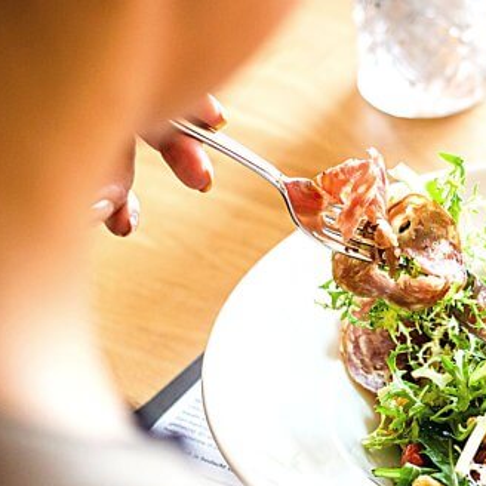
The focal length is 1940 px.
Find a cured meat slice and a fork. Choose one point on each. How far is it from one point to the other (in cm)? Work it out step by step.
Cured meat slice: pixel (409, 258), depth: about 77.6 cm
Fork: pixel (280, 184), depth: about 77.7 cm
Offset in the image plane: about 6.0 cm
Depth offset = 77.7 - 77.6 = 0.1 cm
Distance = sqrt(offset in the image plane^2 + depth offset^2) = sqrt(6.0^2 + 0.1^2) = 6.0 cm
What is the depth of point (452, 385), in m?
0.808
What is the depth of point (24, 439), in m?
0.508
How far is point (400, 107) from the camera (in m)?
1.073
